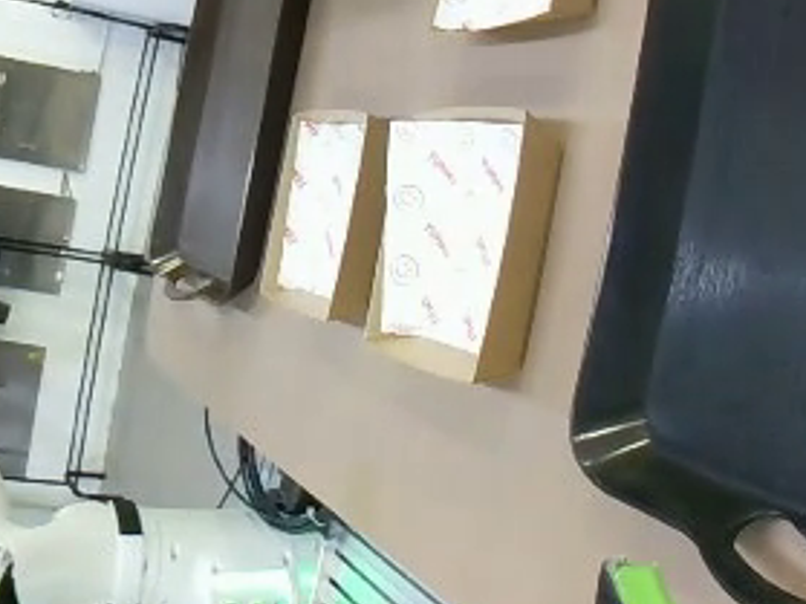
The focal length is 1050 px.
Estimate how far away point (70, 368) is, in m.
4.242
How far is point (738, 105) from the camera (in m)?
0.413
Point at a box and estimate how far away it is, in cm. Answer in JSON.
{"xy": [420, 226], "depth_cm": 62.3}
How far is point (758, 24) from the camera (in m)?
0.406
